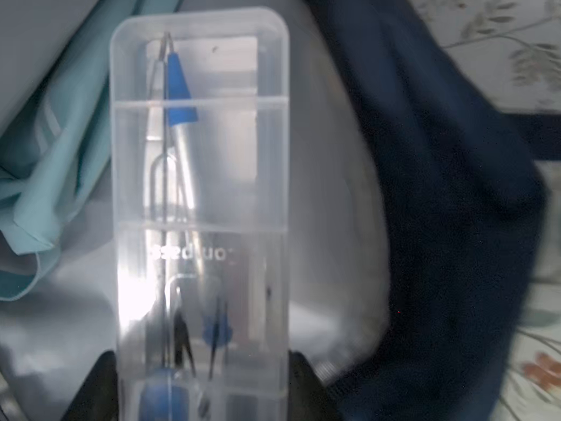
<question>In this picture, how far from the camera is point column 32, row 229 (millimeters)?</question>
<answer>174 mm</answer>
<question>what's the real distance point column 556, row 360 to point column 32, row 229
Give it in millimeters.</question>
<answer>268 mm</answer>
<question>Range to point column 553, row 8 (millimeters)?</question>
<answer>231 mm</answer>
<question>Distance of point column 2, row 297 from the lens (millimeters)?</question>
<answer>181 mm</answer>
